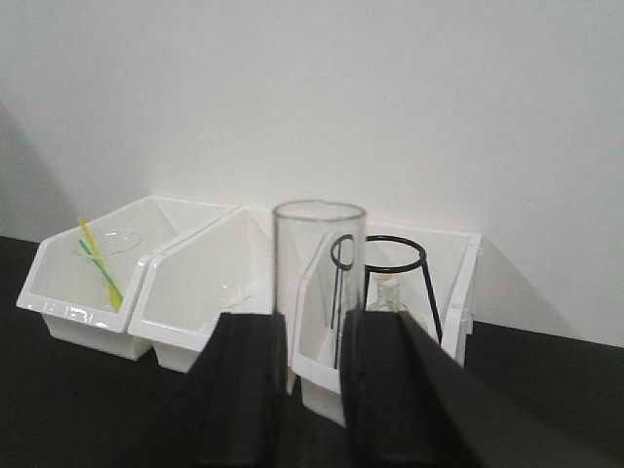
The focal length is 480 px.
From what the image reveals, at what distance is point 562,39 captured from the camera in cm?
46.3

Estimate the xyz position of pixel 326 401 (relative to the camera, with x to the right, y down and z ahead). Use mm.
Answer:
(13, 166, 439)

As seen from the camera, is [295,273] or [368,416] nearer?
[368,416]

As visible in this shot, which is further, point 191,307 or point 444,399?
point 191,307

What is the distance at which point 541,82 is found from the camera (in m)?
0.481

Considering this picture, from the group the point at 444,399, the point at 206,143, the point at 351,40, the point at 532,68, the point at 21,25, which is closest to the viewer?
the point at 444,399

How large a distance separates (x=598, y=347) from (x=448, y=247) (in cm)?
19.0

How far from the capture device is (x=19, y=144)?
0.808 metres

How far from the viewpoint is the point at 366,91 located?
1.810 feet

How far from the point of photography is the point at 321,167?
0.604 m

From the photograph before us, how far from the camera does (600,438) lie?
16.22 inches

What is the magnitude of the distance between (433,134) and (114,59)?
17.64 inches

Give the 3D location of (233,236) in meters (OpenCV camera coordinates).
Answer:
(-0.102, 0.024, 0.627)

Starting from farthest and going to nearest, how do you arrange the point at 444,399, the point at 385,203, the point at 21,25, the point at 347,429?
1. the point at 21,25
2. the point at 385,203
3. the point at 347,429
4. the point at 444,399

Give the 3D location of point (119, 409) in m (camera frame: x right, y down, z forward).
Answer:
(-0.182, 0.182, 0.461)

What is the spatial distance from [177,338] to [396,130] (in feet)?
1.063

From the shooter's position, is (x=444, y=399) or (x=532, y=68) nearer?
(x=444, y=399)

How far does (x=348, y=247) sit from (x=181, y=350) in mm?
401

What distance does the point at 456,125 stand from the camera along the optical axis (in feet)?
1.723

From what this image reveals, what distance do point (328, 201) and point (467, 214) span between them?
170 millimetres

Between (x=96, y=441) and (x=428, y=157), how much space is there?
433mm

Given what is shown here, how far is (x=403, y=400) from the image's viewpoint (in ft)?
0.288

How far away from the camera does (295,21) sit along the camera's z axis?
0.557 m
